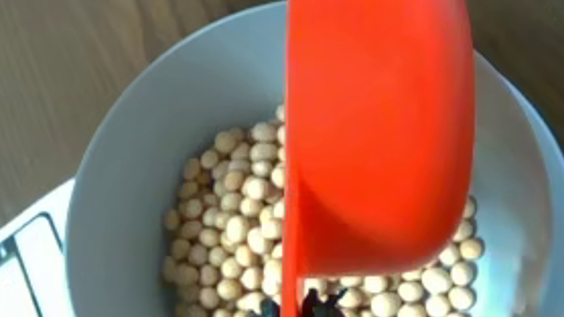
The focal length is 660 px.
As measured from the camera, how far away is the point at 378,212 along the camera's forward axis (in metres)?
0.09

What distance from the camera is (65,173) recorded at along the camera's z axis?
0.28 m

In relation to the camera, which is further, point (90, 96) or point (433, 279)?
point (90, 96)

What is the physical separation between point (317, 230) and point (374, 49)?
0.03 m

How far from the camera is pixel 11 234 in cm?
25.1

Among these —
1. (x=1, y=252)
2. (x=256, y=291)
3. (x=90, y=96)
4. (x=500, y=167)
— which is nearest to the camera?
(x=500, y=167)

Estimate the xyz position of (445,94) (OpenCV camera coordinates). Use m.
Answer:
(0.023, -0.009, 0.094)

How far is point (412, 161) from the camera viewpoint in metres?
0.09

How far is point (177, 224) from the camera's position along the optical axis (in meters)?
0.20

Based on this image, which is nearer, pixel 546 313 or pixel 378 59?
pixel 378 59

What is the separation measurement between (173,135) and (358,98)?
0.383ft

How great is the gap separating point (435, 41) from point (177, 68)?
0.11 meters

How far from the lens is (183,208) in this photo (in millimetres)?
205

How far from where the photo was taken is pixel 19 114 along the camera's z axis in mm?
299

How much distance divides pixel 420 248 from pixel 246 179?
0.11 meters

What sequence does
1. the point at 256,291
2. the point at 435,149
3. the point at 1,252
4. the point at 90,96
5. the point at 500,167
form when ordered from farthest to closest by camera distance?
the point at 90,96, the point at 1,252, the point at 256,291, the point at 500,167, the point at 435,149

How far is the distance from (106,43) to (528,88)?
18.5 centimetres

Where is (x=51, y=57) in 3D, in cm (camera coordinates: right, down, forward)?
(-10.9, -4.8, 30.8)

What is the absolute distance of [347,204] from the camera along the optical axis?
0.305ft

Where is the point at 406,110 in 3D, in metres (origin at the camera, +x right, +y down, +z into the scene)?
(0.017, -0.007, 0.093)

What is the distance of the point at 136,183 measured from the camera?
0.20 metres

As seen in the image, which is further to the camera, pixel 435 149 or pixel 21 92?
pixel 21 92

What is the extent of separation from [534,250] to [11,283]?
0.19m
